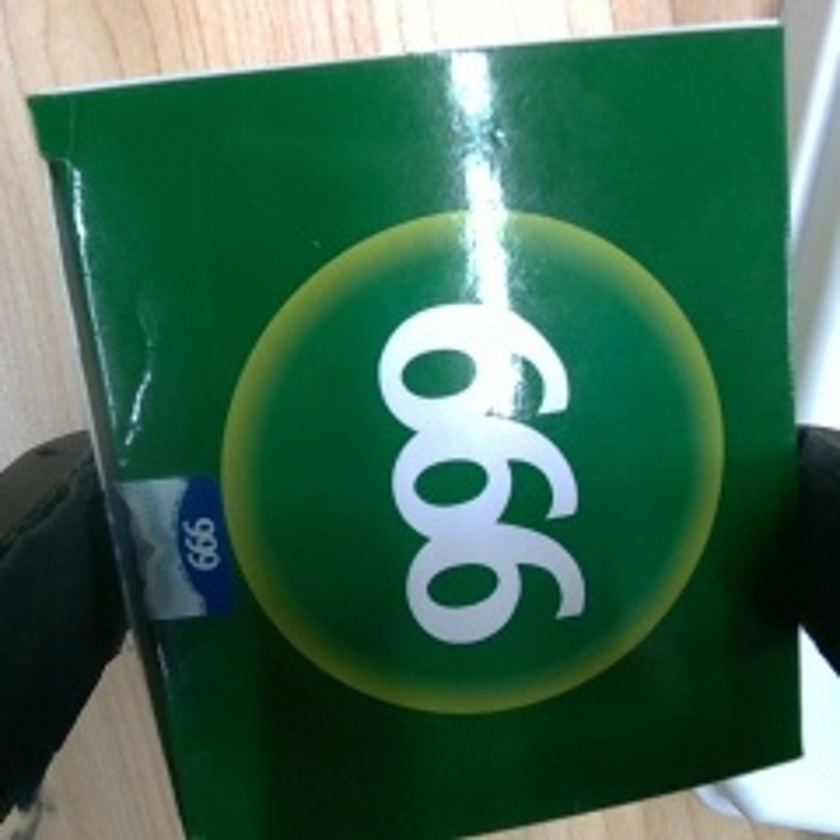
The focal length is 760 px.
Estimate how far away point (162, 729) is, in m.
0.082
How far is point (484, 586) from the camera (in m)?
0.082
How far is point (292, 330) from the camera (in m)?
0.075
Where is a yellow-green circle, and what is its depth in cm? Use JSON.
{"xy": [341, 278], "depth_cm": 7.5}
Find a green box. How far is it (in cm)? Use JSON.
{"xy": [428, 257], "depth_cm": 7.6}
